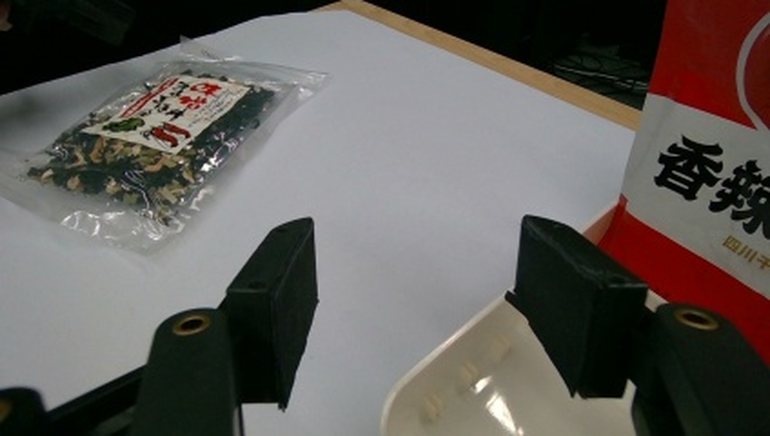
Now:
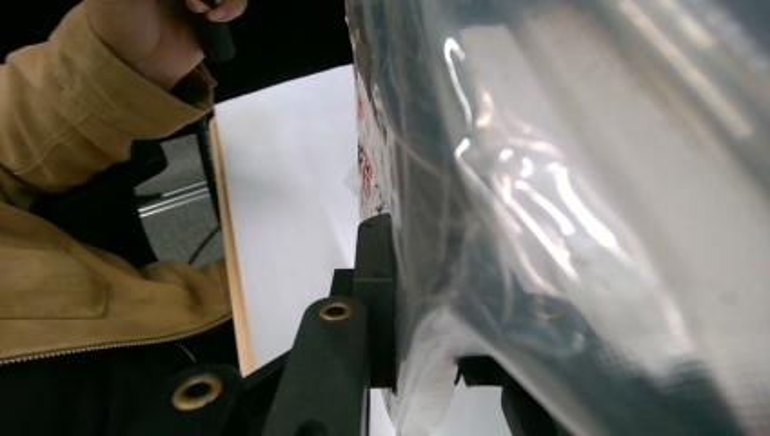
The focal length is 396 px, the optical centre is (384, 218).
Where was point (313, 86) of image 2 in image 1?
[77, 84]
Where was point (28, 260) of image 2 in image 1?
out of view
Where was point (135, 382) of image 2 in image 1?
out of view
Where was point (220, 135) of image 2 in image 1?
out of view
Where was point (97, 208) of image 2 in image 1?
out of view
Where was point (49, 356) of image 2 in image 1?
out of view
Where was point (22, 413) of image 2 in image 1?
out of view
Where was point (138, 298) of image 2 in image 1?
out of view
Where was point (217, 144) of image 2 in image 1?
out of view
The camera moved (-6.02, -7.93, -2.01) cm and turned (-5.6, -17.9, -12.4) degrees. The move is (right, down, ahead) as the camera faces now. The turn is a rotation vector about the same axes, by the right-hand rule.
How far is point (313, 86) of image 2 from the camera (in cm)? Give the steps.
In image 1: (77, 84)
Lens distortion: small
Corrected for the turn = (77, 84) rotated by (5.6, 17.9, 12.4) degrees = (265, 20)
Disparity in y = 20 - 86 = -66 px
Pixels from centre = 20 - 218 = -198 px
Depth = (focal length * move down - pixels from centre * move ahead) / disparity = (396 * (-7.93) - (-198) * (-2.01)) / (-66) = (-3140.28 - 397.98) / (-66) = -3538.26 / (-66) = 53.6 cm
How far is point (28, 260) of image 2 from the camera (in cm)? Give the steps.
In image 1: out of view, so can't triangulate
Depth by eye ~ 34.1 cm
